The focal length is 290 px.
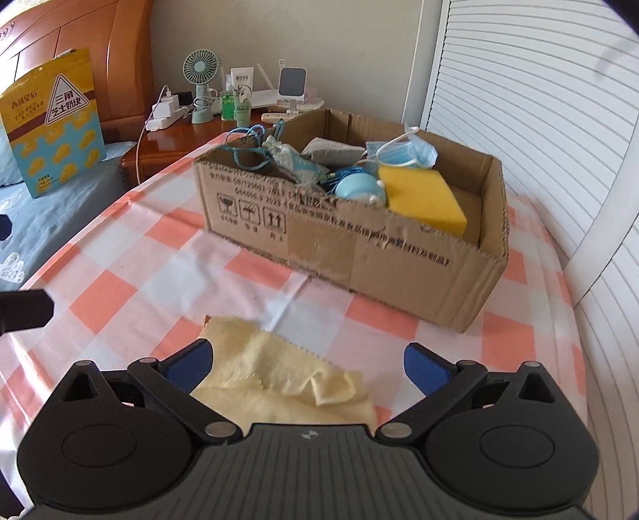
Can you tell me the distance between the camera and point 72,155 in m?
0.503

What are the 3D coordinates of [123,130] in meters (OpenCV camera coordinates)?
(-0.538, -0.414, 0.662)

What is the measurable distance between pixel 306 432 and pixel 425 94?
1.026 meters

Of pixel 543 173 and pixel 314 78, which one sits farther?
pixel 314 78

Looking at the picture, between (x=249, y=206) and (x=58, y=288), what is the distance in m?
0.216

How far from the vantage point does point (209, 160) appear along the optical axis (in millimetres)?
243

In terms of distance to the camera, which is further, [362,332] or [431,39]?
[431,39]

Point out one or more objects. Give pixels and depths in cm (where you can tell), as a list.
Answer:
- crumpled yellow cloth [280, 376]: 18.5 cm
- yellow sponge [419, 196]: 25.3 cm
- cardboard box [360, 248]: 20.1 cm
- yellow snack bag [52, 120]
- round blue toy [360, 190]: 24.1 cm
- blue face mask [403, 150]: 31.2 cm

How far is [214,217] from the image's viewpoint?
0.260 meters

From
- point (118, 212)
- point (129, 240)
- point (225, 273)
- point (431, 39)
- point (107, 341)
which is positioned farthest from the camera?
point (431, 39)

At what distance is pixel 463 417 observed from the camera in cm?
5.7

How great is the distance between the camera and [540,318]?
0.220 meters

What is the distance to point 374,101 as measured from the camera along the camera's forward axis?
0.843m

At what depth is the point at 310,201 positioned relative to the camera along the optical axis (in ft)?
0.644

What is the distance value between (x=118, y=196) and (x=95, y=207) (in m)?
0.086

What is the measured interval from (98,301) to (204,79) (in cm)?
68.3

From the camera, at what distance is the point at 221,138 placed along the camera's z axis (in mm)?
467

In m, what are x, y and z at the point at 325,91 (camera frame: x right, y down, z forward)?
(0.050, -0.586, 0.828)
